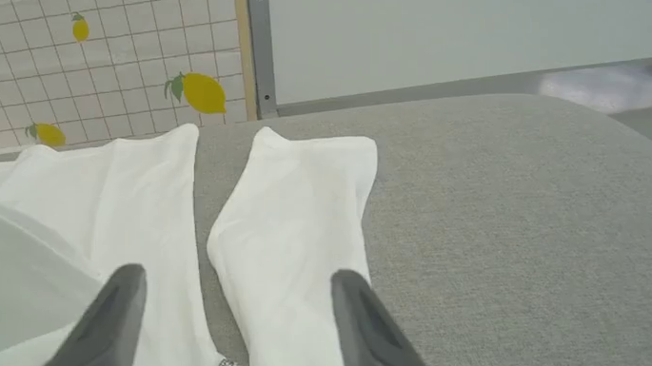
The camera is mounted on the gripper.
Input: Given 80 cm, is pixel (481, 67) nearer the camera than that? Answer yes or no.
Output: no
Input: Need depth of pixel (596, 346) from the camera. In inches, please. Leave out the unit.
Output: 9.8
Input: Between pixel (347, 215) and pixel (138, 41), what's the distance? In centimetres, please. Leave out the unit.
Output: 71.8
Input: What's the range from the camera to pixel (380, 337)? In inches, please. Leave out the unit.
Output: 3.5
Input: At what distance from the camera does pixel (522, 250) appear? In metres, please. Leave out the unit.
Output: 0.305
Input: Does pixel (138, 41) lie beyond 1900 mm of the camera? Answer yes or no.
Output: no
